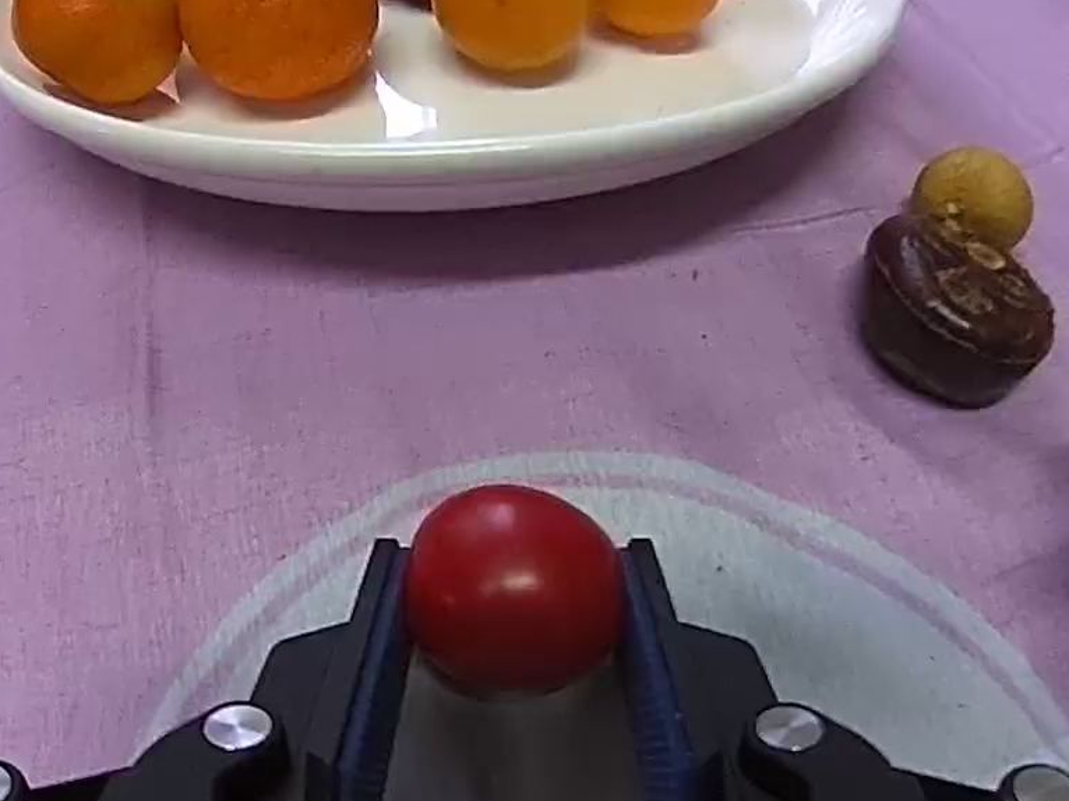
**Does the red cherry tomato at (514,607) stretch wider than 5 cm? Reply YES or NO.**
NO

